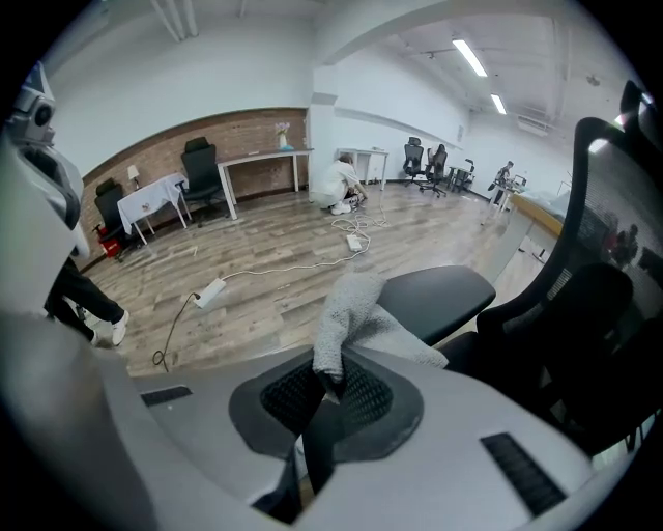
Compute the depth of the spot at (214, 305) in camera coordinates.
(A) 1.3 ft
(B) 2.8 ft
Answer: B
Please report the distance between the lens and the spot at (301, 304).
(A) 1.9 ft
(B) 4.5 ft
(C) 2.9 ft
Answer: C
camera to the spot at (460, 271) distance pls
(A) 0.6 ft
(B) 1.1 ft
Answer: A
If I'm looking through this camera, how far away is the spot at (372, 241)?
(A) 4.7 ft
(B) 20.1 ft
(C) 9.7 ft
Answer: A
